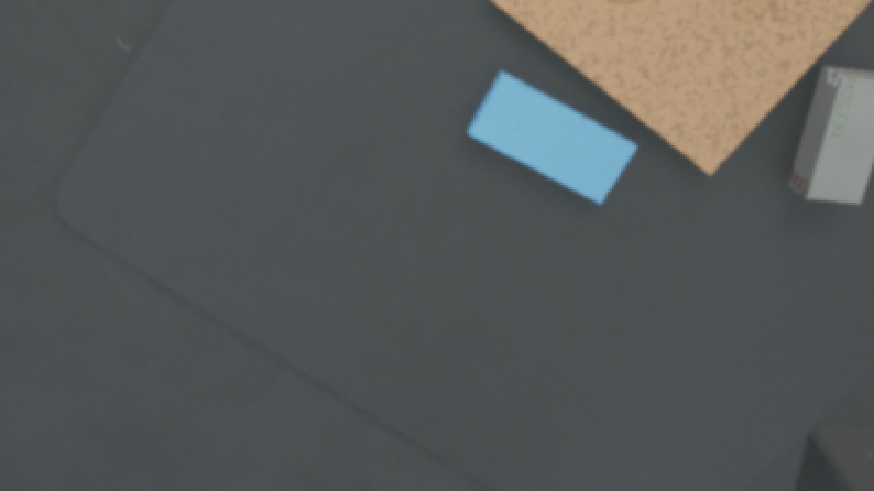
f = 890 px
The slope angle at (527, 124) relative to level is 0 deg.
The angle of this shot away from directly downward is 22 deg.
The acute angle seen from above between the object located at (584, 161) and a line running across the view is 29 deg.
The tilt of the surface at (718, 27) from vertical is 89 deg.
